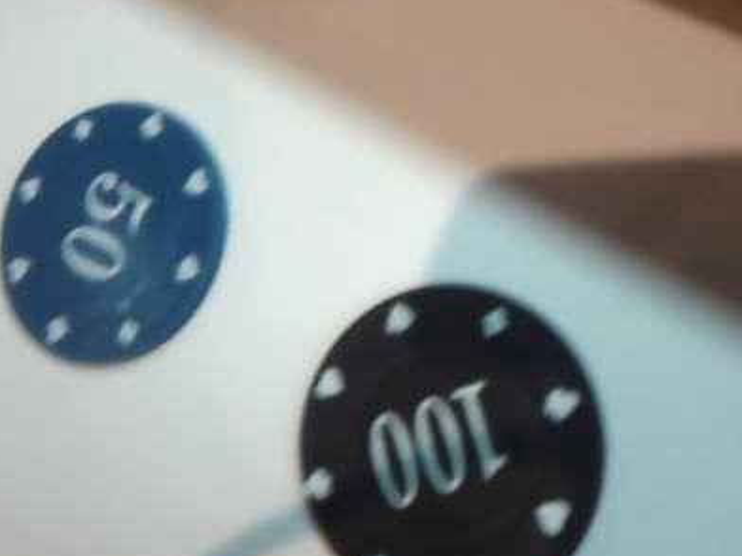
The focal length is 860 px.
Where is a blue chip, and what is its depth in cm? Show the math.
Location: (116, 214)
Endpoints: (55, 350), (171, 116)
Size in the image = sqrt((171 - 55)**2 + (350 - 116)**2) = 261 px
True size ~ 3.8 cm
Depth = focal length * true size / size in the image = 860 * 3.8 / 261 = 12.5 cm
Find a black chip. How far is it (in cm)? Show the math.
Location: (453, 432)
Endpoints: (301, 450), (602, 450)
Size in the image = 602 - 301 = 301 px
True size ~ 3.8 cm
Depth = focal length * true size / size in the image = 860 * 3.8 / 301 = 10.9 cm
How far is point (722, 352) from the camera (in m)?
0.097
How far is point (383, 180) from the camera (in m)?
0.114
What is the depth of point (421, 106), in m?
0.114
